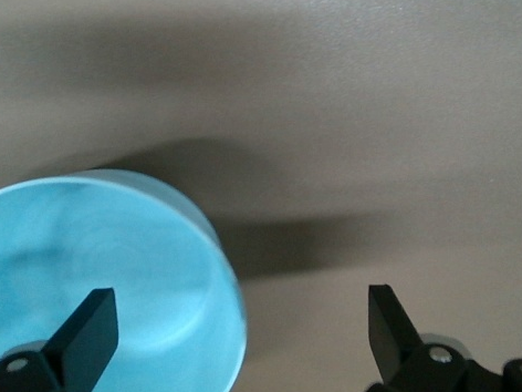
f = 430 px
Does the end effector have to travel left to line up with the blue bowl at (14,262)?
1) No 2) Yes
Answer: 2
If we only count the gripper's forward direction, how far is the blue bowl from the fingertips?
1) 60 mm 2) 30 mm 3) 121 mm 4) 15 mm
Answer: 2
